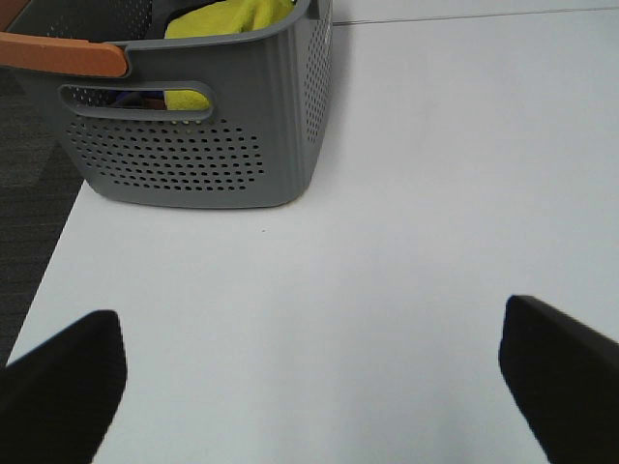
<question>How far forward of the tool tip is the towel at (230,16), along the tool axis? Reply in plain English.</question>
<answer>That'd be 43.5 cm.</answer>
<question>does the gripper need to shift right to line up with the towel at (230,16)
Write 1 for yes and 0 for no.</question>
<answer>0</answer>
